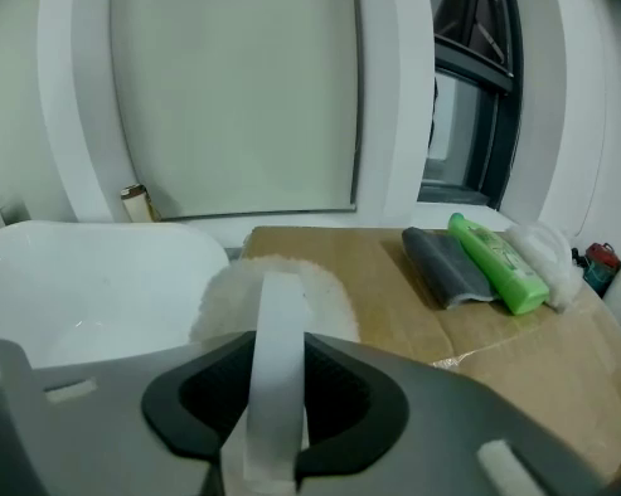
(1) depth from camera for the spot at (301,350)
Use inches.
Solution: It's 3.3 inches away.
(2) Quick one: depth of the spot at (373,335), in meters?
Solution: Maybe 0.192 meters.
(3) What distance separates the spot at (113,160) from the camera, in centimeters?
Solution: Around 39.6 centimeters.
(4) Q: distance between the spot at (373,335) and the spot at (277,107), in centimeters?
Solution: Straight line: 59.4 centimeters.
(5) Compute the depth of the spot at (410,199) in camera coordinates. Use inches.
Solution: The spot at (410,199) sits about 18.7 inches away.
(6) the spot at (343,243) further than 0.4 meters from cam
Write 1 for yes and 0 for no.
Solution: 0
